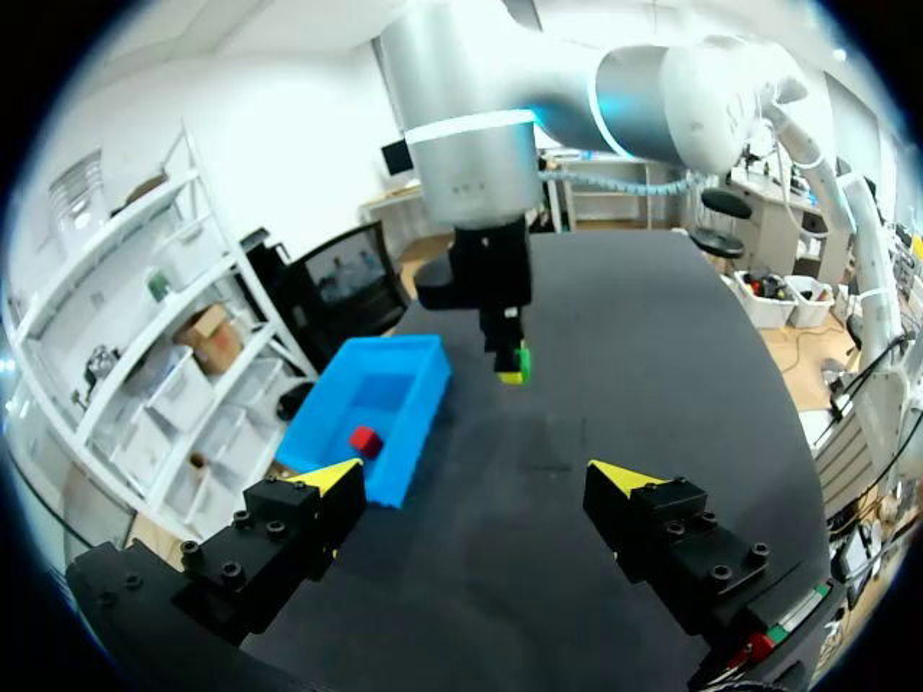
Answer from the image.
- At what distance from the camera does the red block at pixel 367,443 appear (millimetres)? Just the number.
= 349
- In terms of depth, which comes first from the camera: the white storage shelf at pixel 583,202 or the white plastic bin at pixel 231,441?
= white plastic bin
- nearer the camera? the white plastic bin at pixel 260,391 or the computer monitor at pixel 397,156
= white plastic bin
